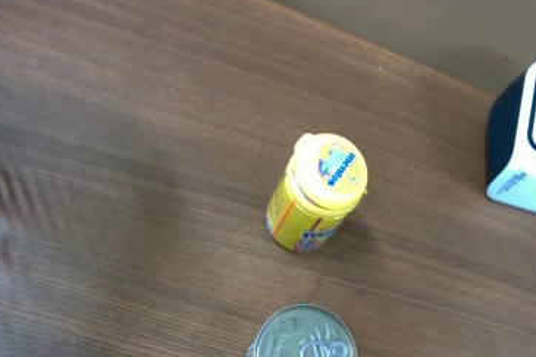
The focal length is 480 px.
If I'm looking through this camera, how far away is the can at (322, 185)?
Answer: 311 millimetres
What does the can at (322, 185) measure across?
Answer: 52 millimetres
